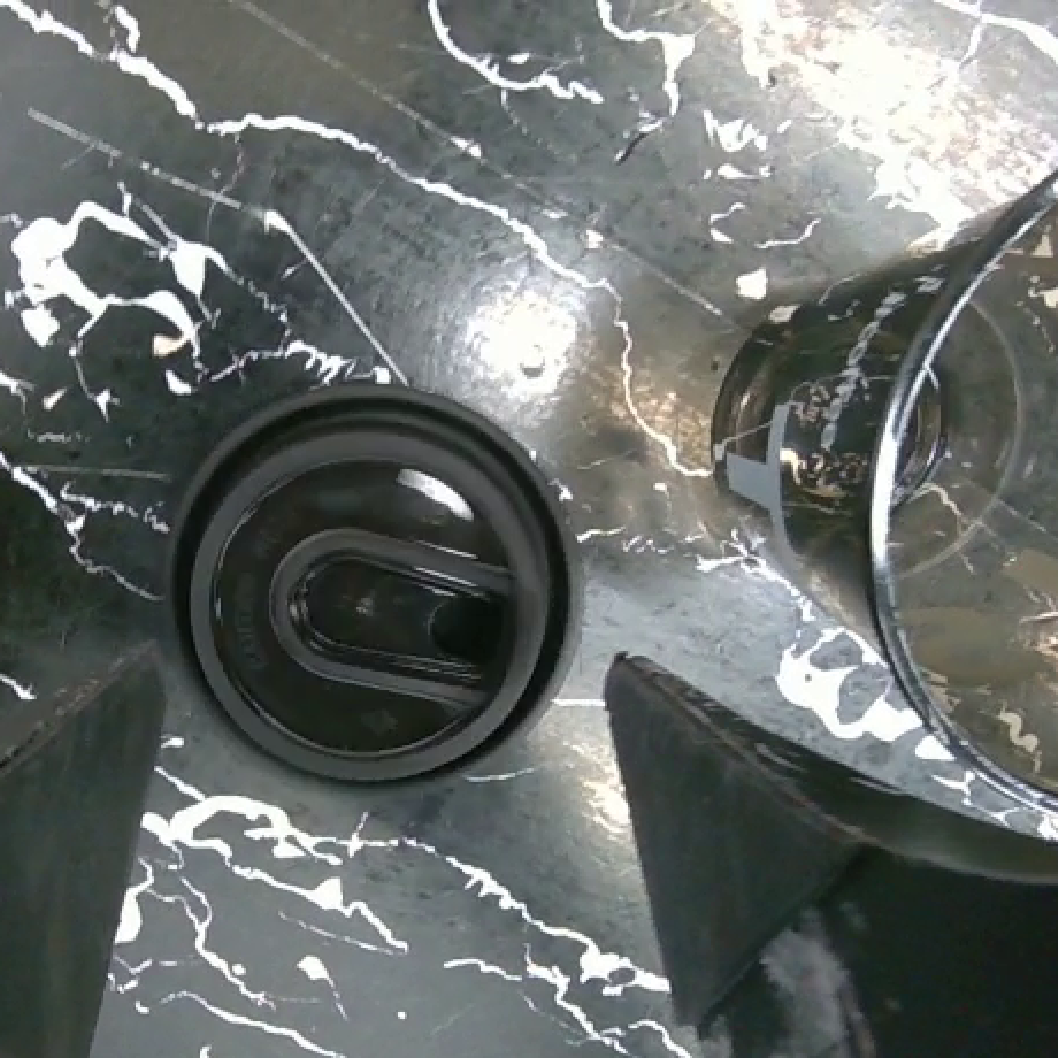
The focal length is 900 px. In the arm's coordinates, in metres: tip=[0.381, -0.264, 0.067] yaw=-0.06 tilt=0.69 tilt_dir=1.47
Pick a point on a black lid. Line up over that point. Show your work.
Black lid: at (371, 594)
Where the gripper would land: (385, 605)
Offset right in the picture ≈ -0.003 m
Offset up in the picture ≈ 0.003 m
Picture right, in the arm's axes = (cos(yaw), sin(yaw)) = (cos(-0.06), sin(-0.06)) = (0.998, -0.060)
Picture up, in the arm's axes = (-sin(yaw), cos(yaw)) = (0.060, 0.998)
Move = offset right × picture right + offset up × picture up = -0.003 × (0.998, -0.060) + 0.003 × (0.060, 0.998) = (-0.003, 0.003) m
Target = tip + move = (0.381, -0.264) + (-0.003, 0.003) = (0.378, -0.261) m
Length of the move = √((-0.003)² + 0.003²) = 0.004 m
Lined up before the move (within 0.02 m)? 0.004 < 0.02, so yes
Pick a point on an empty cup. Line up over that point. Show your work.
Empty cup: at (1020, 463)
Where the gripper would land: (385, 605)
Offset right in the picture ≈ 0.142 m
Offset up in the picture ≈ 0.034 m
Picture right, in the arm's axes = (cos(yaw), sin(yaw)) = (cos(-0.06), sin(-0.06)) = (0.998, -0.060)
Picture up, in the arm's axes = (-sin(yaw), cos(yaw)) = (0.060, 0.998)
Move = offset right × picture right + offset up × picture up = 0.142 × (0.998, -0.060) + 0.034 × (0.060, 0.998) = (0.144, 0.025) m
Target = tip + move = (0.381, -0.264) + (0.144, 0.025) = (0.525, -0.239) m
Length of the move = √(0.144² + 0.025²) = 0.146 m
Lined up before the move (within 0.02 m)? 0.146 ≥ 0.02, so no
